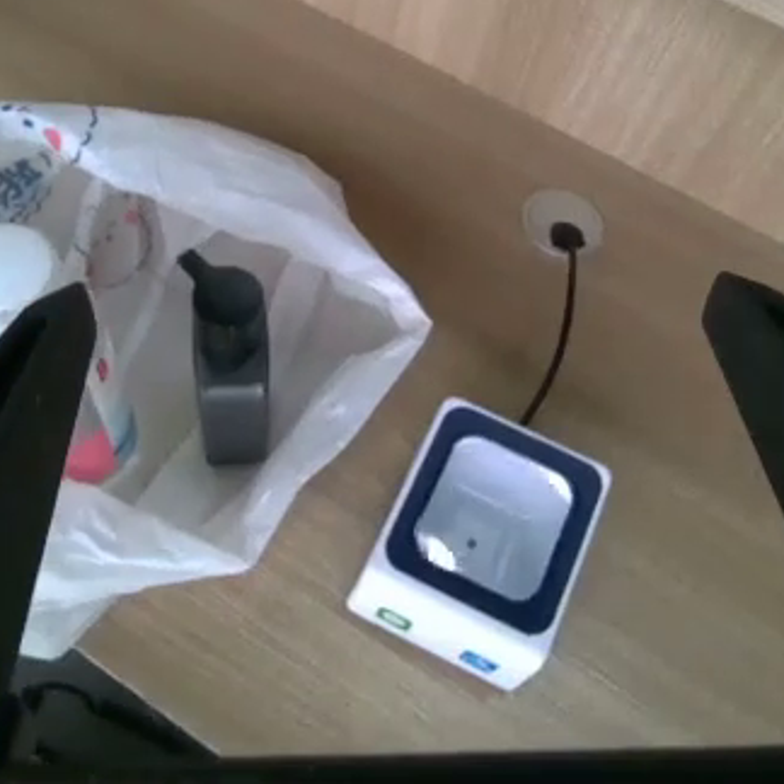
How wide is the pump bottle @ <226, 373> from the gripper's point of view?
around 0.034 m
I'm wondering how far the bag @ <318, 417> is from the white barcode scanner @ <482, 543>.
around 0.099 m
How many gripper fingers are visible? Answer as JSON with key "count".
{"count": 2}
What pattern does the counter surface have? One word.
Woodgrain
Depth estimate for the pump bottle @ <226, 373>, please.
around 0.360 m
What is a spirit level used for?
A spirit level is used to check whether a surface is perfectly horizontal or vertical.
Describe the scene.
An open white plastic bag holding a dark bottle and another container sits on a wooden counter. Beside it is a white scanner-like device with a dark blue frame, and its cable runs into a round hole. Two black gripper fingers show at the sides.
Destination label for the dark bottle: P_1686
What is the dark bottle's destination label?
The dark bottle's destination label is P_1686.
